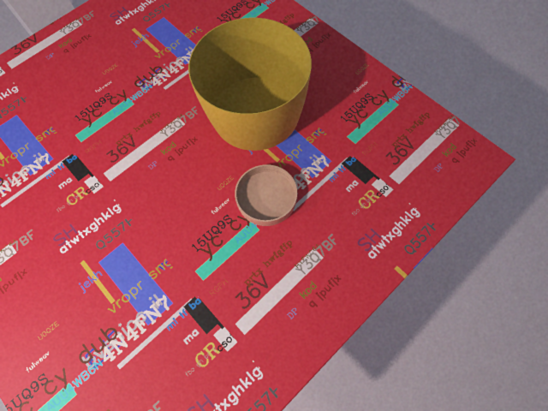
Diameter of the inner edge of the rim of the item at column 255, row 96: 20.7cm
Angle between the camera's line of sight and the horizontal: 67°
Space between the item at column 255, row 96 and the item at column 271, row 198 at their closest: 4.2cm
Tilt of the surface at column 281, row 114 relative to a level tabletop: 87°
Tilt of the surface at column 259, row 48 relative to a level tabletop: 83°
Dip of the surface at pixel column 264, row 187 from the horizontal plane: 0°
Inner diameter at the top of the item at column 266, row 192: 10.7cm
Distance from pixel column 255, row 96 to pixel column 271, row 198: 23.4cm
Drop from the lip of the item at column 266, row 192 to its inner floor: 2.2cm
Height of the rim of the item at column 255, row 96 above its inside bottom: 13.8cm
